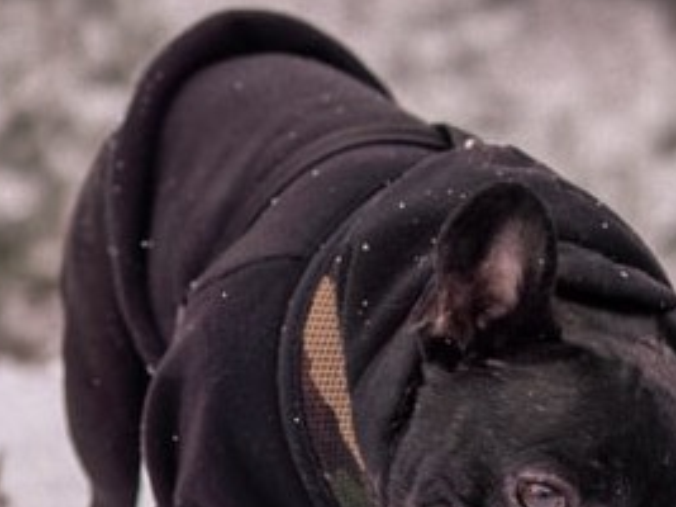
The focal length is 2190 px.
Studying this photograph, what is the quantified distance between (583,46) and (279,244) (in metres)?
26.8

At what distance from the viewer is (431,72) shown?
17064 millimetres

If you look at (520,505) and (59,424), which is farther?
(59,424)

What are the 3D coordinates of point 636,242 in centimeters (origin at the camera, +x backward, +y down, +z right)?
(-282, -2, 39)

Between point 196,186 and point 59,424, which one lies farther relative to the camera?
point 59,424

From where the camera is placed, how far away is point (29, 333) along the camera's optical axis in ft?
36.9

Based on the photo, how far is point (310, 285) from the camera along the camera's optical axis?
2832 millimetres

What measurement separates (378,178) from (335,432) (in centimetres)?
47

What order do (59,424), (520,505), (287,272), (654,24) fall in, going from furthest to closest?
(654,24) > (59,424) > (287,272) > (520,505)

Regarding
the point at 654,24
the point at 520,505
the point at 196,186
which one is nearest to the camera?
the point at 520,505

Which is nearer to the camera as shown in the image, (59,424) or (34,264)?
(59,424)

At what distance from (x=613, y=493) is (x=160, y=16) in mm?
11407

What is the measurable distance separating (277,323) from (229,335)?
72 mm

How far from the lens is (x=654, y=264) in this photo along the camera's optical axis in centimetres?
282

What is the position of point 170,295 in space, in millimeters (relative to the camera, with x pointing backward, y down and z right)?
(-3404, 65, -258)

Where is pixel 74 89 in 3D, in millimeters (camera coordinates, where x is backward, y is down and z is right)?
(-12258, -903, -1454)

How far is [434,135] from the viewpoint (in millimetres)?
3291

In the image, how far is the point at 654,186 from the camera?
15.7 m

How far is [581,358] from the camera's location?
242 centimetres

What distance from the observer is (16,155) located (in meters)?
11.4

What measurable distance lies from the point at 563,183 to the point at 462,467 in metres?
0.55

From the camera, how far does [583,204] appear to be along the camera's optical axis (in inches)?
110

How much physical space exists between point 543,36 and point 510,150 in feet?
89.6
